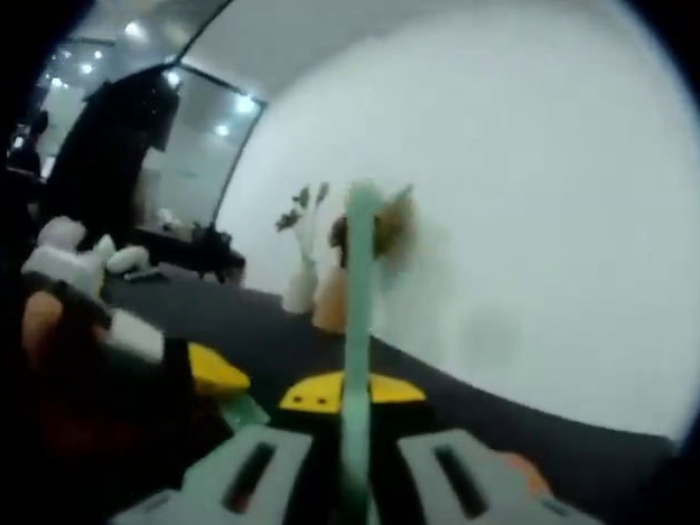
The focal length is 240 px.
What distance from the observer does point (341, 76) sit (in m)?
1.04

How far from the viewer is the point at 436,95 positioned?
1.889ft

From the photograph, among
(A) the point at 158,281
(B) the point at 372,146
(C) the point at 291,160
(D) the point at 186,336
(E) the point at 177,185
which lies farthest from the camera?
(E) the point at 177,185

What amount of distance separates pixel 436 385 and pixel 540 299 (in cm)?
25.1

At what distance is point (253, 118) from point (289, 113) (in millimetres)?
943

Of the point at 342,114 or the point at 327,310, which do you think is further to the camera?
the point at 342,114

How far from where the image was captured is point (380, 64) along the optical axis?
82.5 cm

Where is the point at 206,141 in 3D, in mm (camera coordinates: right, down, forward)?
(-1413, -1177, 1762)

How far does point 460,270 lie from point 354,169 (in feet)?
1.65

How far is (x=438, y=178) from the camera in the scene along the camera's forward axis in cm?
53.2

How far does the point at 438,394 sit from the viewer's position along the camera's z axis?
1.029 feet

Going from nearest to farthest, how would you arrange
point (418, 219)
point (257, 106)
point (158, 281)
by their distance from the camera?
point (158, 281) → point (418, 219) → point (257, 106)

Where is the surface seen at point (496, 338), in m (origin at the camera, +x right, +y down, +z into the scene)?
(0.281, 0.148, 0.372)

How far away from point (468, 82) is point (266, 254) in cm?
109.7

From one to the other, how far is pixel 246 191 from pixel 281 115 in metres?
0.66

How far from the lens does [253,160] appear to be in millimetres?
1643

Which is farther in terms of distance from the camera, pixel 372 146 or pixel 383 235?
pixel 372 146

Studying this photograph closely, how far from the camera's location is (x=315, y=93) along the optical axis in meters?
1.20

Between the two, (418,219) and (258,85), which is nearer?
(418,219)

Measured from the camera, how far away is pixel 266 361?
284 millimetres

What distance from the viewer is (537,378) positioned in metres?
0.29

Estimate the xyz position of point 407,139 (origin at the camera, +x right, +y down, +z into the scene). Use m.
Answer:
(0.170, -0.373, 0.627)

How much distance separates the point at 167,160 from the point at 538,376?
267.7 cm
